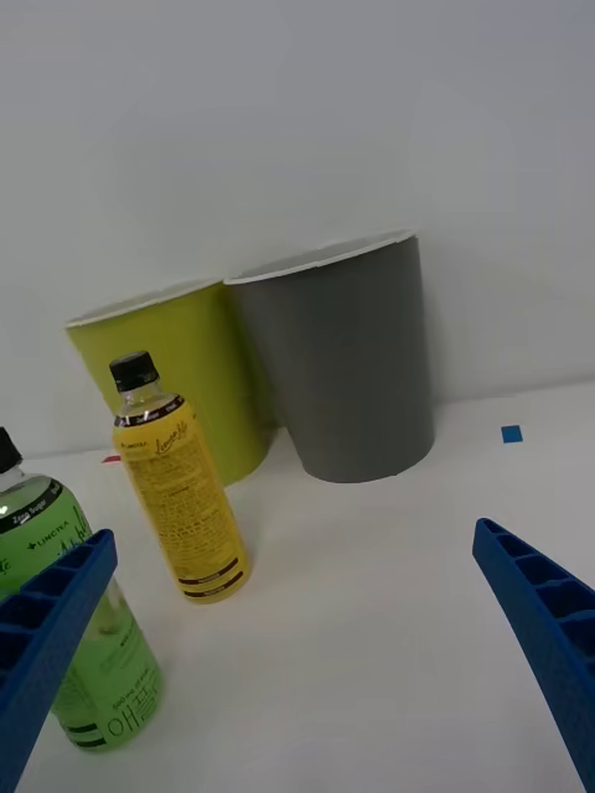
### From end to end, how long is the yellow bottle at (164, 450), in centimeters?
20.7

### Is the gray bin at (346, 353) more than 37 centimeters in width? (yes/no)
no

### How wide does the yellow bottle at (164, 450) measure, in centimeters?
5.9

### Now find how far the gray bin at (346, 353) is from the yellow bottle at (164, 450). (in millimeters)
187

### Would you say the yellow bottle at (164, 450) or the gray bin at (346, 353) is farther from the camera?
gray bin

